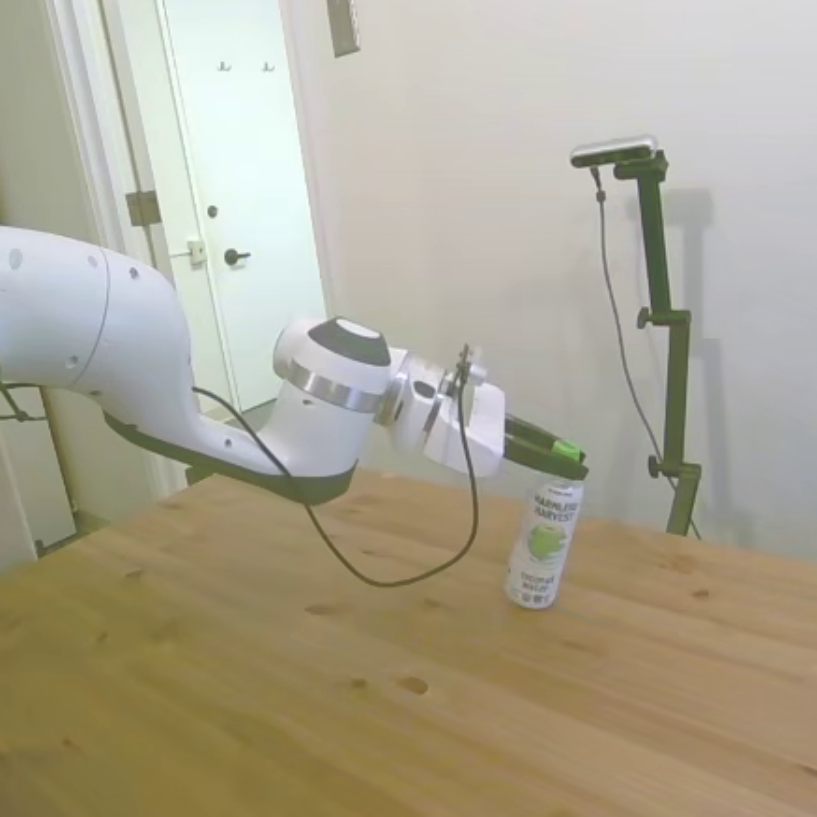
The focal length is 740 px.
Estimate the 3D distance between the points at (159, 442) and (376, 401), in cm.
20.7
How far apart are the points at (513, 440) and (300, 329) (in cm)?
25.0
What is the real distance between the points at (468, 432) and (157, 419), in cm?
28.9
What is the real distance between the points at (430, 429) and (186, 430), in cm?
23.9
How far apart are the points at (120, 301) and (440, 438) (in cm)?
32.9
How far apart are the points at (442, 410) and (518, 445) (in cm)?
10.2
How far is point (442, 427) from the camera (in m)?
0.71
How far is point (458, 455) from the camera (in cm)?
71.1
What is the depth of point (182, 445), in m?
0.62
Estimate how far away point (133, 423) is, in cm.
58.5
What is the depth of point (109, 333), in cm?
52.4
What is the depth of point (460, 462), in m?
0.71
